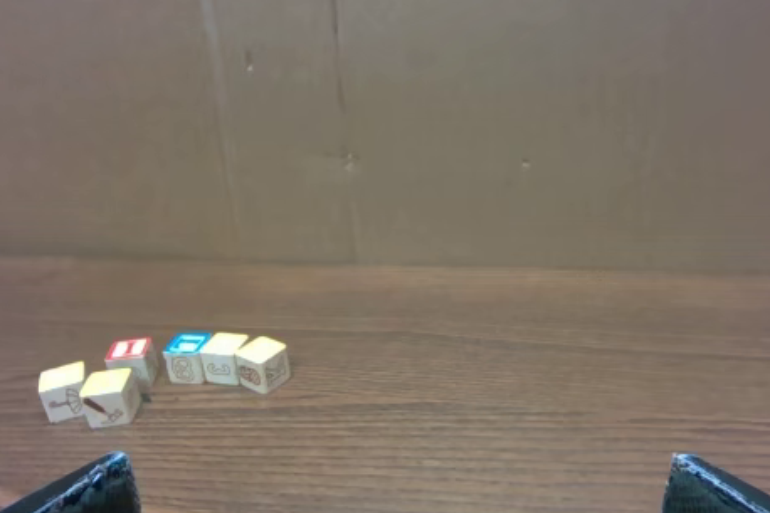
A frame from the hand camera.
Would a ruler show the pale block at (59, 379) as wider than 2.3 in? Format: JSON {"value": false}
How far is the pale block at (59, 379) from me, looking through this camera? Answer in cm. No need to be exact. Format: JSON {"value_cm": 41}
